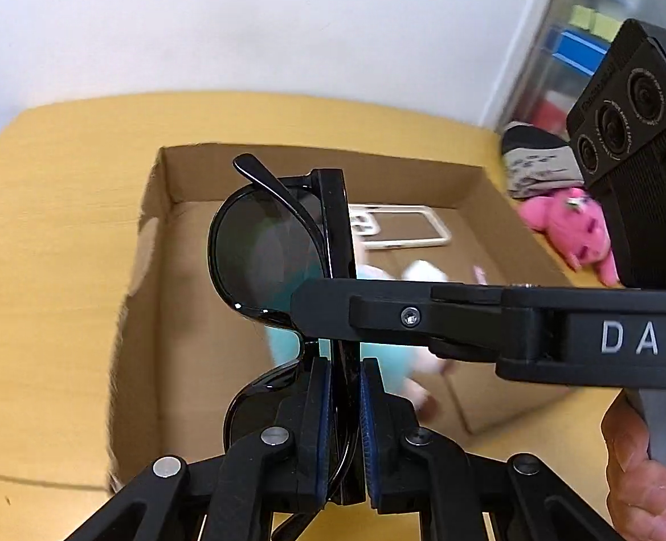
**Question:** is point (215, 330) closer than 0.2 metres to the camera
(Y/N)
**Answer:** N

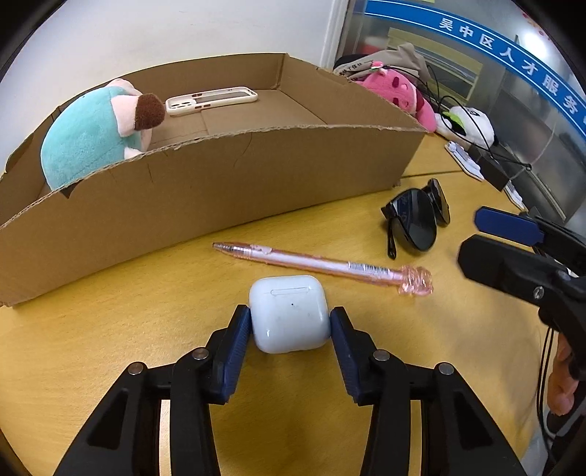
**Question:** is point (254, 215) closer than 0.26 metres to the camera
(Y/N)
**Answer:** Y

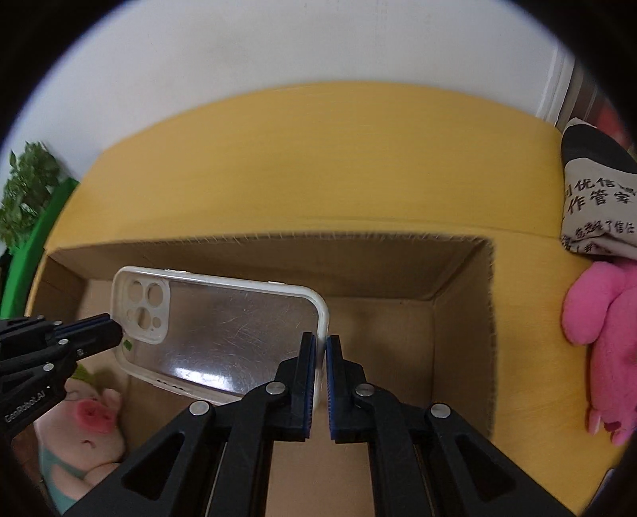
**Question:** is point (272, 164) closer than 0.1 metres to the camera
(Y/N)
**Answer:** N

